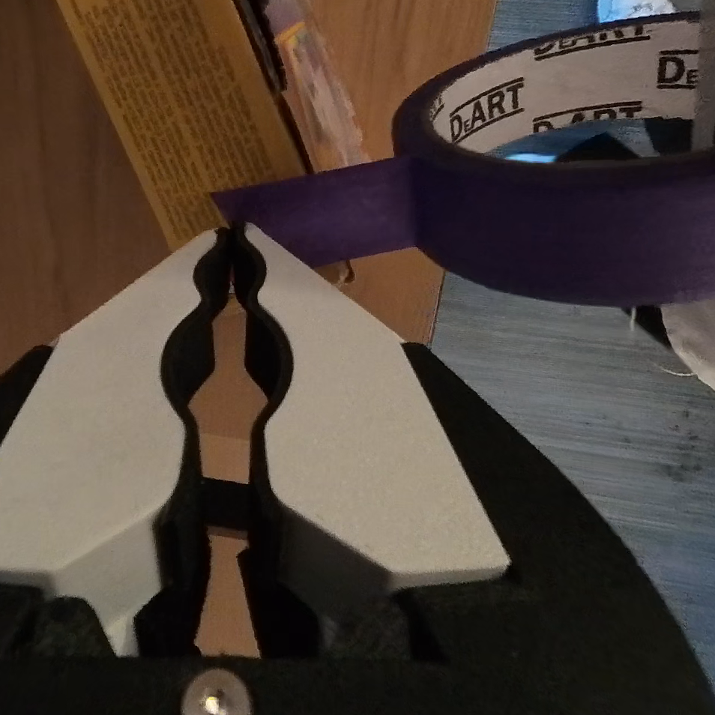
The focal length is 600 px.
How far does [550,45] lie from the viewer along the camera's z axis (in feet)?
0.557

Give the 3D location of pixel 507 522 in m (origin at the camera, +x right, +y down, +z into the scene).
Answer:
(0.016, 0.018, 0.077)

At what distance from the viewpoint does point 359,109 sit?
0.321 meters

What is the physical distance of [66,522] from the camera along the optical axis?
67mm

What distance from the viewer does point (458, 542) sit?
7.3 centimetres

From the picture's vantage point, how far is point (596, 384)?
173.4cm

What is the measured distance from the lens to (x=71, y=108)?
31.6cm

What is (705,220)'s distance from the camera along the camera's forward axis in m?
0.112

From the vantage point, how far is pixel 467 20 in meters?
0.304

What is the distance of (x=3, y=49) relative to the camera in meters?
0.300
